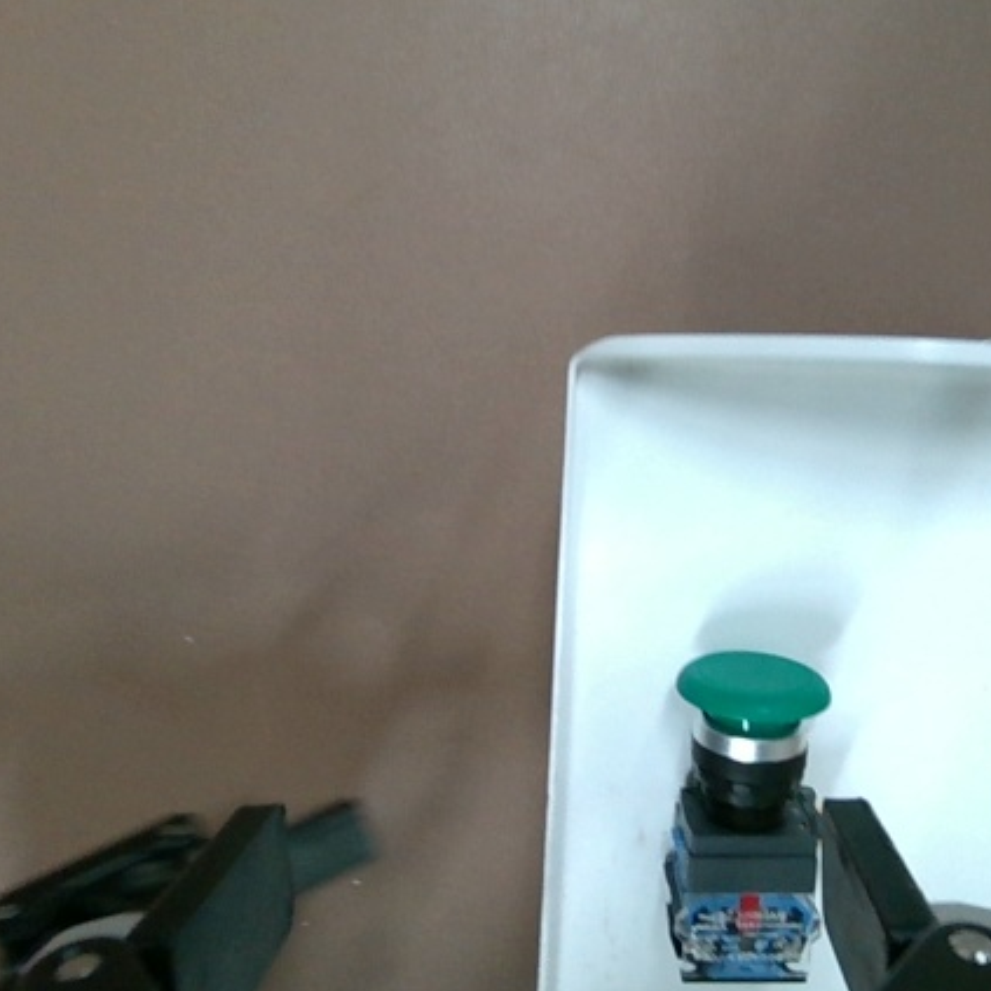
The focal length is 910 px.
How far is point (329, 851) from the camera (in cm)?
33.1
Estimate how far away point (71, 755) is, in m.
0.33
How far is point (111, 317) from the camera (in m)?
0.31
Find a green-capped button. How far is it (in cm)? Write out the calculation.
Pixel: (753, 694)
Endpoints: (680, 694), (830, 694)
Span in the image = 830 - 680 = 150 px
Physical span ~ 3.7 cm
Depth = focal length * physical span / span in the image = 910 * 3.7 / 150 = 22.4 cm
